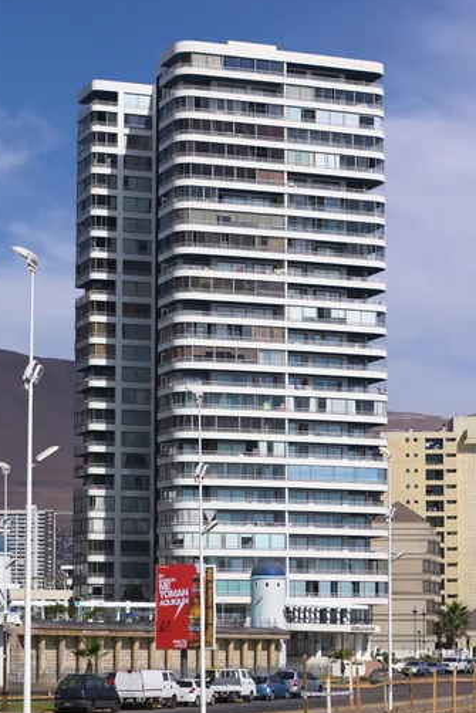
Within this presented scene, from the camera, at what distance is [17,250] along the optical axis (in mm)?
49923

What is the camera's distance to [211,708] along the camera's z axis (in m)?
79.2

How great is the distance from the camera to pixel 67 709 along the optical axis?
72.5 metres

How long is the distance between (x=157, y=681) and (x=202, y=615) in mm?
18465

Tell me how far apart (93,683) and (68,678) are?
1.38 meters

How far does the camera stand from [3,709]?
74.0 metres

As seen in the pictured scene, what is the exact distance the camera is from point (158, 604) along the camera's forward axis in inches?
2555

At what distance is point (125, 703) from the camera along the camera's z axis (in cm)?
7914

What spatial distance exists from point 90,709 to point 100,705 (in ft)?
4.46

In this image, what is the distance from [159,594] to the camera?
64898 millimetres

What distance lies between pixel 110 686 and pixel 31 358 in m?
30.5

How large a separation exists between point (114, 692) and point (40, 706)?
6.88m

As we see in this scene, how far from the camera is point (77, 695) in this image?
7155cm

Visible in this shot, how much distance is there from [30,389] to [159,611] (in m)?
19.4

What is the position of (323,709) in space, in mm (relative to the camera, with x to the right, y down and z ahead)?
(4201, 17399, 74885)

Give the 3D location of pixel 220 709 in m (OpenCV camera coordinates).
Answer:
(-0.86, 17.91, 77.07)

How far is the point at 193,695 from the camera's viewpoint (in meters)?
79.6

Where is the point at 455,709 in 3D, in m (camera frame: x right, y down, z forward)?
(9.72, 15.78, 67.91)
